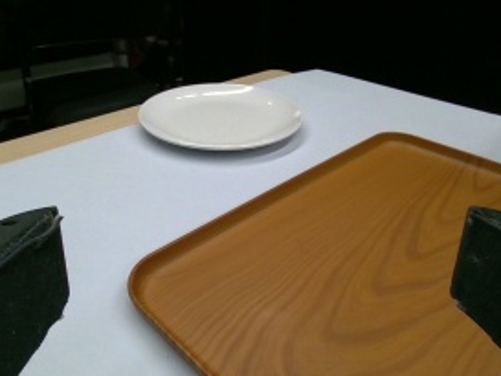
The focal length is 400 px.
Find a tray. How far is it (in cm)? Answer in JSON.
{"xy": [298, 298], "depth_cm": 26.4}
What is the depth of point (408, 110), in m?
0.561
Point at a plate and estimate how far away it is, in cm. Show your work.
Location: (206, 116)
Edges: (140, 116), (301, 116)
Apparent size = 301 - 140 = 161 px
True size ≈ 19.6 cm
Distance from the camera = focal length * true size / apparent size = 400 * 19.6 / 161 = 48.7 cm
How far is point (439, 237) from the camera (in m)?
0.321
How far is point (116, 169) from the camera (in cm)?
40.3
